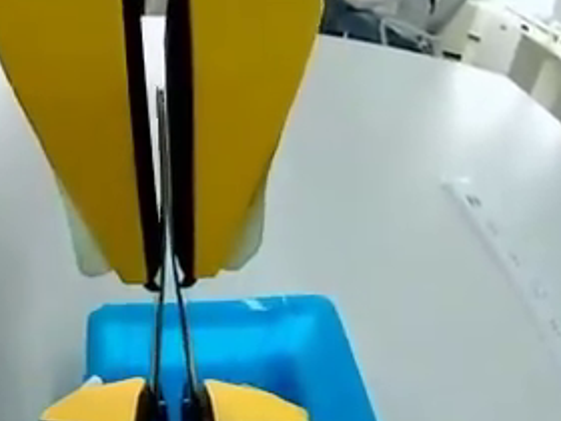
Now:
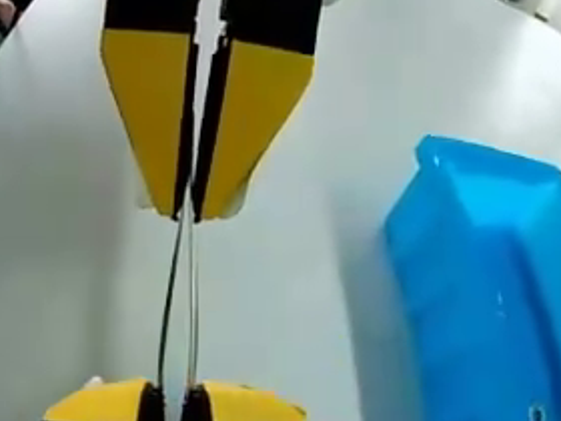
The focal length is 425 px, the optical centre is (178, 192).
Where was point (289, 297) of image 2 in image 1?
out of view
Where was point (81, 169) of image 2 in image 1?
out of view
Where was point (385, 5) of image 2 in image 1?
hidden
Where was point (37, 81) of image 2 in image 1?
out of view
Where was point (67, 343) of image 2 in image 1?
out of view
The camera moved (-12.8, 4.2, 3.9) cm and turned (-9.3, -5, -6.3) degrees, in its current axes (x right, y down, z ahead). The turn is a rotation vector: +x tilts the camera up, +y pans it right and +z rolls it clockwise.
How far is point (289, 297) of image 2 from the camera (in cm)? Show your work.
In image 1: out of view, so can't triangulate
Depth ≈ 16.2 cm
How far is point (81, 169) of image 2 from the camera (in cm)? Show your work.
In image 1: out of view, so can't triangulate
Depth ≈ 19.3 cm
